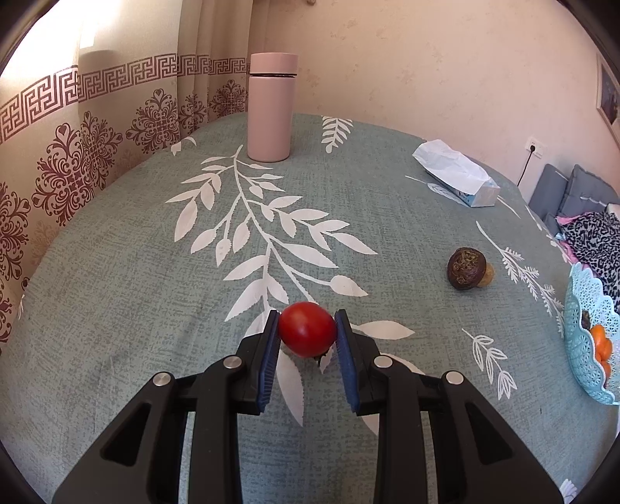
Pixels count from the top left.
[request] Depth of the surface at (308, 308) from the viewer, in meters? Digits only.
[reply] 0.112
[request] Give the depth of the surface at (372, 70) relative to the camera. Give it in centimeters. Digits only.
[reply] 76.1
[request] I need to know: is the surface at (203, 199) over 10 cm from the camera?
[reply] Yes.
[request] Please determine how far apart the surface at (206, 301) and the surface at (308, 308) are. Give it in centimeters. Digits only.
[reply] 8.0
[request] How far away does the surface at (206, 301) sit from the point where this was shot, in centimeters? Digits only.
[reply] 15.1
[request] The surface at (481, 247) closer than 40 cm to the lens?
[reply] Yes.
